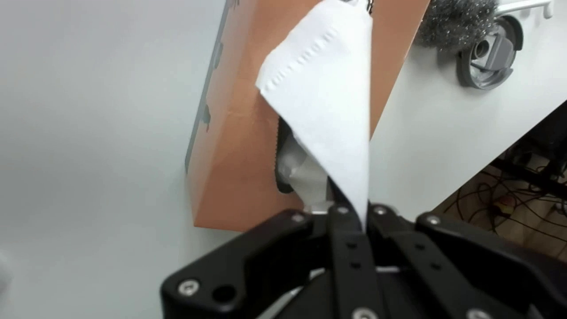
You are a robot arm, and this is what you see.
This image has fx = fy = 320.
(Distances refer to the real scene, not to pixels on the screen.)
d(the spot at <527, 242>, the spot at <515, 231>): 17 centimeters.
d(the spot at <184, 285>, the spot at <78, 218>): 30 centimeters.
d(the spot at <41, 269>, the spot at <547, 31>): 67 centimeters.
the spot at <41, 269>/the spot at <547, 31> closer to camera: The spot at <41, 269>.
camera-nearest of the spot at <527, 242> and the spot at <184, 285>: The spot at <184, 285>.
